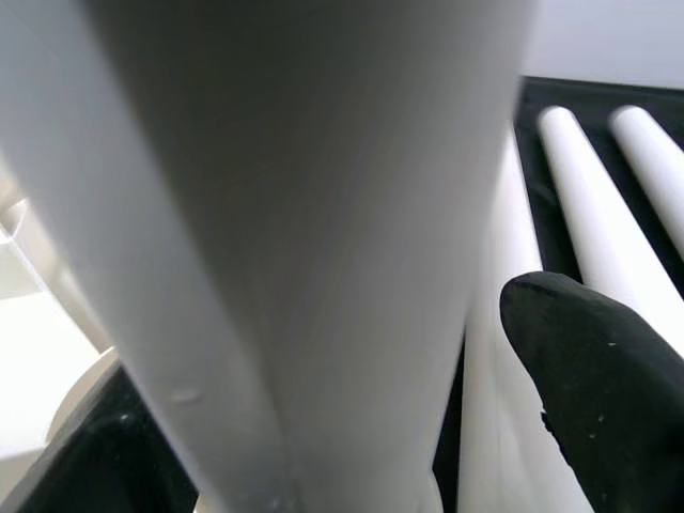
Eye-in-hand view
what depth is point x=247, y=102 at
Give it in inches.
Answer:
It's 3.2 in away.
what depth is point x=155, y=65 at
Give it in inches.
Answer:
It's 2.8 in away.
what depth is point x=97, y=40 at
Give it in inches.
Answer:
It's 2.7 in away.
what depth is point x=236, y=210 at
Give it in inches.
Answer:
It's 3.1 in away.
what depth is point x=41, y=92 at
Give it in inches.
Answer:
It's 2.9 in away.
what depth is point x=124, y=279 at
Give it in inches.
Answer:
It's 3.0 in away.
